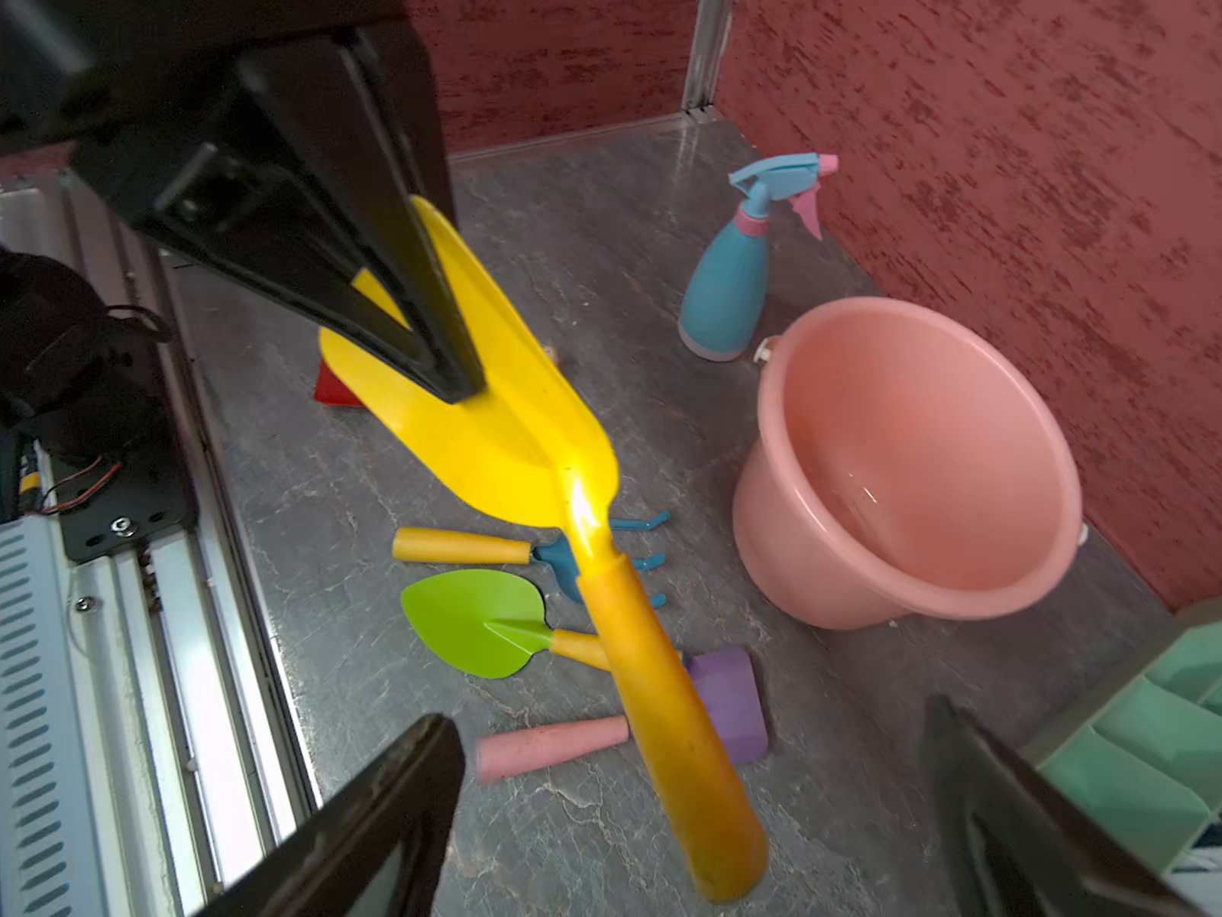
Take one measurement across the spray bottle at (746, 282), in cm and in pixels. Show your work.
Actual size: about 19.4 cm
Edges: (717, 360), (794, 155)
Size in pixels = sqrt((794 - 717)^2 + (360 - 155)^2) = 219 px
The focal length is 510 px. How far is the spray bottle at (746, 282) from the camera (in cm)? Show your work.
Distance from the camera = focal length * actual size / size in pixels = 510 * 19.4 / 219 = 45.2 cm
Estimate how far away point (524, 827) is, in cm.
34.1
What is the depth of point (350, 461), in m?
0.43
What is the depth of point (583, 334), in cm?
54.2
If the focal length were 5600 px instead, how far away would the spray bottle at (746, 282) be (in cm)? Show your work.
Distance from the camera = focal length * actual size / size in pixels = 5600 * 19.4 / 219 = 496.1 cm
